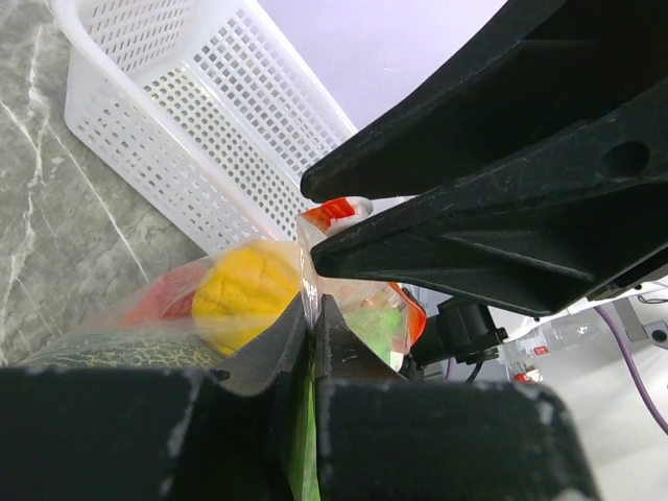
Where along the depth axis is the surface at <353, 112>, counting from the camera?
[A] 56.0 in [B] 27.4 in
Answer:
B
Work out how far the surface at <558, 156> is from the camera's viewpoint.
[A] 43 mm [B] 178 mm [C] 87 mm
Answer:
C
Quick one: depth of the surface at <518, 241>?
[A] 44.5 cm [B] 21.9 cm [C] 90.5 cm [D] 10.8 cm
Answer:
D
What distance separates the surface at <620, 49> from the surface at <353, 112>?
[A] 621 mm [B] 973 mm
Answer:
A
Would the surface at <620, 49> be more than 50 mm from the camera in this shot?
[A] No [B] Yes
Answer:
B
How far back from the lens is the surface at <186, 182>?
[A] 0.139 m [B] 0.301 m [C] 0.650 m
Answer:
B
